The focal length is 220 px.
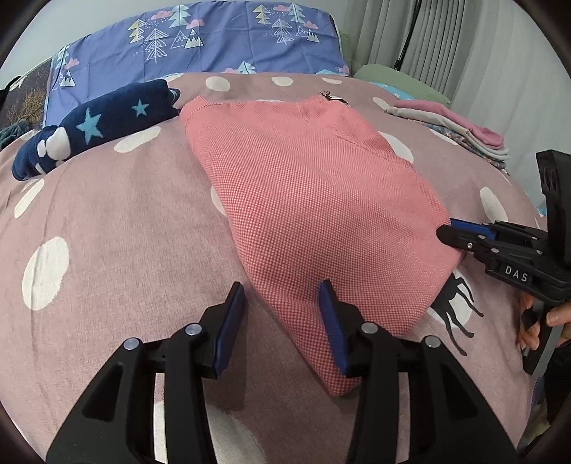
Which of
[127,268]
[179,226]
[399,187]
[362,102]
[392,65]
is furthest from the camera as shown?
[392,65]

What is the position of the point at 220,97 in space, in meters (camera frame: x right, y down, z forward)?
(-0.154, -0.329, 0.451)

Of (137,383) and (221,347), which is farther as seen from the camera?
(221,347)

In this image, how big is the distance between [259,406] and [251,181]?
132mm

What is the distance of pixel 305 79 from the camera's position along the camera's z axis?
1.915ft

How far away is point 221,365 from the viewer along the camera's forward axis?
6.6 cm

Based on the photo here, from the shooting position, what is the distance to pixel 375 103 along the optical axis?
0.580 meters

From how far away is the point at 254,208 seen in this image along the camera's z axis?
0.133 meters

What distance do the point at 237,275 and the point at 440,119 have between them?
1.585 feet

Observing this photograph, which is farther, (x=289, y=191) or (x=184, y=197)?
(x=184, y=197)

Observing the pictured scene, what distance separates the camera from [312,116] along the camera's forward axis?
9.00 inches

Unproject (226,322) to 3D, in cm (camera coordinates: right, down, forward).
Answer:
(-2.4, 3.8, 8.5)

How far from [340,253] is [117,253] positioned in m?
0.152

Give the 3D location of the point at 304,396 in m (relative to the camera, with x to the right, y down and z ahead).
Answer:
(0.010, 0.081, 0.087)

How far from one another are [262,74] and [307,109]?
18.99 inches

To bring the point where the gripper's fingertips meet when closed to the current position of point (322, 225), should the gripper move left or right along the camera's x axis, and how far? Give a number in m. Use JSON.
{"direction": "right", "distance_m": 0.025}

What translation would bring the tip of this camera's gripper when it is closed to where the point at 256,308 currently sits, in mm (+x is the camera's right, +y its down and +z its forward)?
(-15, 8, -14)

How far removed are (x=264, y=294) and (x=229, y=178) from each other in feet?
0.265

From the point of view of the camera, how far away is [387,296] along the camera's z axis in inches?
4.63

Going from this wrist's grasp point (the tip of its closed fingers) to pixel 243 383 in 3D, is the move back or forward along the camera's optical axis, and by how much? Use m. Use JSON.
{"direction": "back", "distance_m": 0.042}

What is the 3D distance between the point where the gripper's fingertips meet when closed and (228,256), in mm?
40

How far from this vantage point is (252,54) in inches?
29.20

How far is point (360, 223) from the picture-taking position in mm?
142

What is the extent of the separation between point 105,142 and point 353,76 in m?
1.253

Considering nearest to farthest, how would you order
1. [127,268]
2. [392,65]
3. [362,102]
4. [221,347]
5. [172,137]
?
1. [221,347]
2. [127,268]
3. [172,137]
4. [362,102]
5. [392,65]

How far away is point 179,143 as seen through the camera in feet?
0.693
